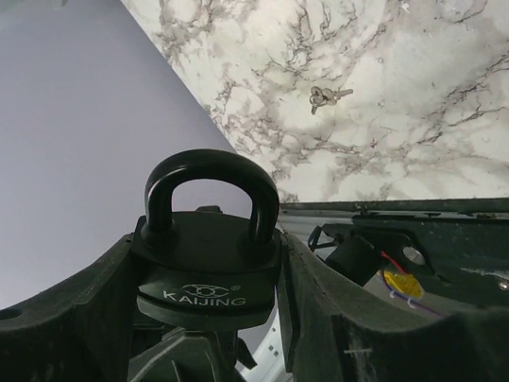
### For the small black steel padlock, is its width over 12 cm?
No.

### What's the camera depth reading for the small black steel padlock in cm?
The small black steel padlock lies at roughly 12.0 cm from the camera.

